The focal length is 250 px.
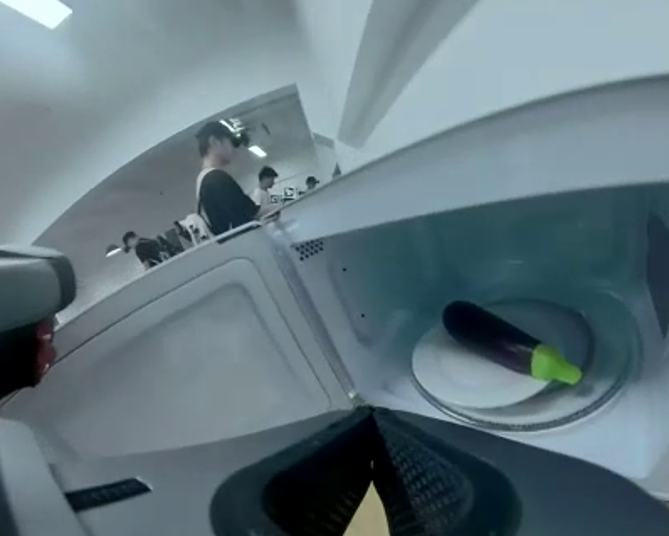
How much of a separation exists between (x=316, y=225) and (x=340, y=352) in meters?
0.15

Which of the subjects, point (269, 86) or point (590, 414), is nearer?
point (590, 414)

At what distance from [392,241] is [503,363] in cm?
20.8

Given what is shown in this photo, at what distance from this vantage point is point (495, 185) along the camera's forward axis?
0.289 feet

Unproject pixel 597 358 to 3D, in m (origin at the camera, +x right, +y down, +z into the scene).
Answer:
(0.240, 0.083, 0.152)

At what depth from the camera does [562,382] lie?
0.16 meters

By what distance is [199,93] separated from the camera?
189.9cm

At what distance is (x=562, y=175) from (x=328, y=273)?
224 millimetres

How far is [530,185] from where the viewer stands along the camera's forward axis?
3.05 inches

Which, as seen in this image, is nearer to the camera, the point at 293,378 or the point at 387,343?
the point at 293,378

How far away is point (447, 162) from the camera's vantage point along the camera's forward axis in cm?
9.9

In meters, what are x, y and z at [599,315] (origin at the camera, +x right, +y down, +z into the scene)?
(0.288, 0.049, 0.188)

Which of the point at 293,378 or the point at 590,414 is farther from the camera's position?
the point at 293,378

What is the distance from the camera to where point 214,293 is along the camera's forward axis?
0.715ft

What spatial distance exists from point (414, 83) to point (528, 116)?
3.314 feet

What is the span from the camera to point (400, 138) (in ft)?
3.87

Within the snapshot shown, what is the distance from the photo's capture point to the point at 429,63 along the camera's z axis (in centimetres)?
65.7

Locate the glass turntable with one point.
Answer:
(607,377)

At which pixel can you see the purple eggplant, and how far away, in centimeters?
(501, 336), 20.3 centimeters
